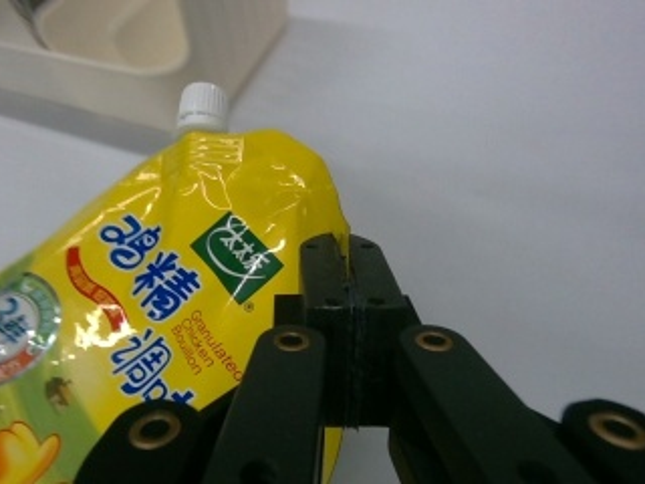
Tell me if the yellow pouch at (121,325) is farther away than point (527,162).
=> No
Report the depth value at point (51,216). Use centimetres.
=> 21.8 cm
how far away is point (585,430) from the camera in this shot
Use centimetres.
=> 5.6 cm
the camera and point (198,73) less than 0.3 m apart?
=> Yes
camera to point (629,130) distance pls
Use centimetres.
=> 22.4 cm
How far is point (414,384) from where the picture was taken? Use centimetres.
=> 6.6 cm
